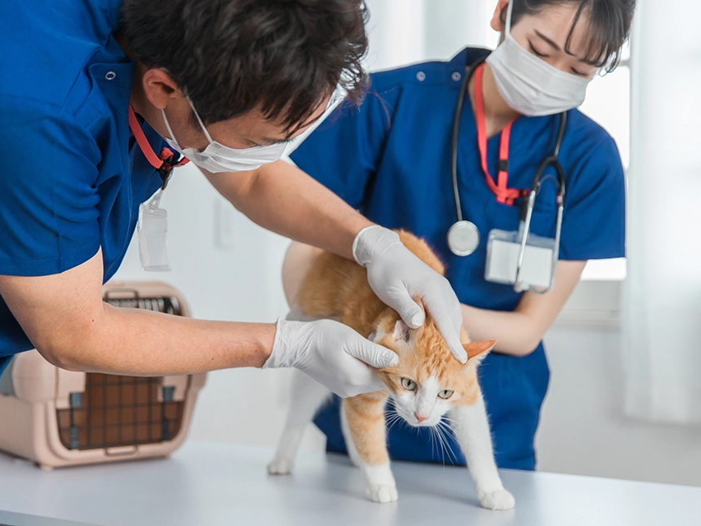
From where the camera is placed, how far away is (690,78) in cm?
193

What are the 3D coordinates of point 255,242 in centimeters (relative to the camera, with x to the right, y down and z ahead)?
(-37, -8, 263)

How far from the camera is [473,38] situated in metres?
2.08

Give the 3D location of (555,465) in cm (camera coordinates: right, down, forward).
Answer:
(68, 67, 226)

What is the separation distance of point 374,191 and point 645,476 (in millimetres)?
1347

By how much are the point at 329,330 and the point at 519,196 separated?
58 centimetres

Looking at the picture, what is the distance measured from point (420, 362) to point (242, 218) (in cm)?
170

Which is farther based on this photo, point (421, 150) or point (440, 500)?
point (421, 150)

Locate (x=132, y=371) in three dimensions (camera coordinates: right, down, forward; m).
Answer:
(-0.26, 0.13, 0.82)

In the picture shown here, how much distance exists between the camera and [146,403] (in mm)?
1477

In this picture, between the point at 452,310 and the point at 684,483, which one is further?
the point at 684,483

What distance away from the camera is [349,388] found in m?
1.04

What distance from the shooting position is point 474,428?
3.73 ft

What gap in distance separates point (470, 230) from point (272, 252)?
1.38 meters

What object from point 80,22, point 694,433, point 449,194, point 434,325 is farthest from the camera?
point 694,433

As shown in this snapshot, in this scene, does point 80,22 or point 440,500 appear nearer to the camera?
point 80,22

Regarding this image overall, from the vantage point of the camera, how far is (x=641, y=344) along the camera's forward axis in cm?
202

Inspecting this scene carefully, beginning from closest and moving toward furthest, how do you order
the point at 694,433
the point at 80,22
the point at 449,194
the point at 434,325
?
the point at 80,22 < the point at 434,325 < the point at 449,194 < the point at 694,433

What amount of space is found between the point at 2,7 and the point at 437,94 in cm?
97

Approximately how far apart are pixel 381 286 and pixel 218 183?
0.33m

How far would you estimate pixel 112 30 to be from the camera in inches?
30.3

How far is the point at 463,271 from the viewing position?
140 centimetres

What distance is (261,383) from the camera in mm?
2706
